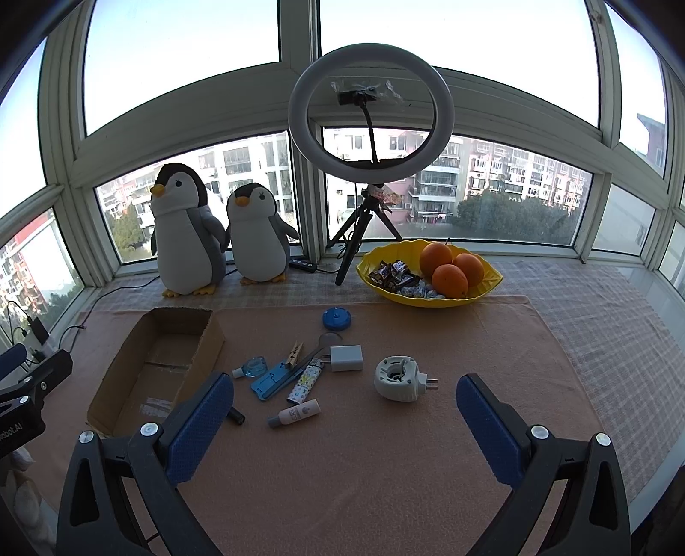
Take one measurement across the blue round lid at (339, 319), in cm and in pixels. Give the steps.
Real size ≈ 4.9 cm
Edge pixels: (322, 319), (350, 319)
Apparent size = 350 - 322 = 28 px
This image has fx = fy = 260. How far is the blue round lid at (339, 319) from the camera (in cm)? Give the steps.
Distance = focal length × real size / apparent size = 260 × 4.9 / 28 = 45.5 cm
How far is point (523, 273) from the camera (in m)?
0.583
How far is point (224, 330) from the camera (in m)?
0.454
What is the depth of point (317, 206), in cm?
55.3
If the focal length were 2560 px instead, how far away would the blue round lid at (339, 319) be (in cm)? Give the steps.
Distance = focal length × real size / apparent size = 2560 × 4.9 / 28 = 448.0 cm
